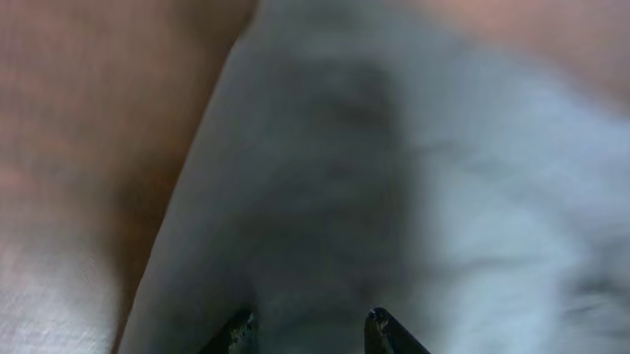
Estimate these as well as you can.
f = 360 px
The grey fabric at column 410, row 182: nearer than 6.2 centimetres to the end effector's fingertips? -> no
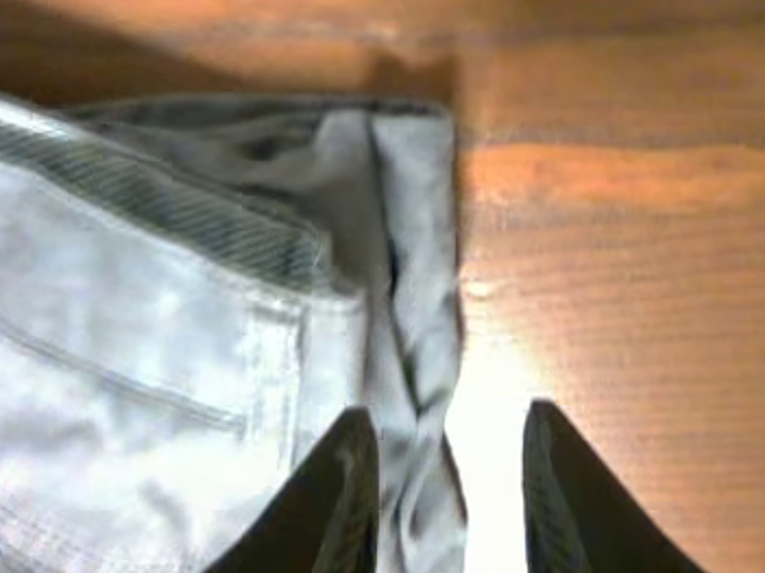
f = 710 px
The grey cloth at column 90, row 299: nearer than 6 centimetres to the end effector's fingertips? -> no
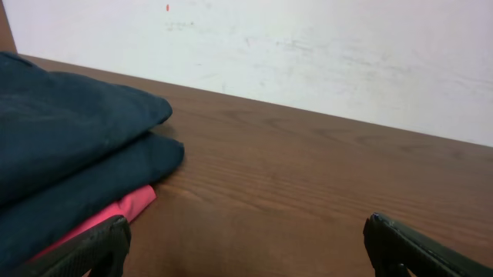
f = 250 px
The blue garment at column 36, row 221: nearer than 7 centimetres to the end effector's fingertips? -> no
